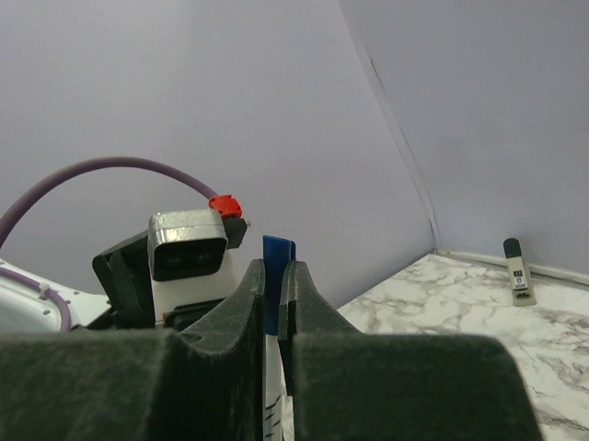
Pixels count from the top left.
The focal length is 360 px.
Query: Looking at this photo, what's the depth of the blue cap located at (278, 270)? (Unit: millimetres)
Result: 134 mm
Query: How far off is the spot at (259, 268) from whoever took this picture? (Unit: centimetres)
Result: 12.8 cm
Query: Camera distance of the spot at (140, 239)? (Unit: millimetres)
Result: 270 mm
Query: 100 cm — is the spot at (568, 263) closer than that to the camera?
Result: Yes
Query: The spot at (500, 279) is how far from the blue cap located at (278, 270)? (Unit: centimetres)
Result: 68.6 cm
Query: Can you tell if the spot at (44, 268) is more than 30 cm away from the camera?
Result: Yes
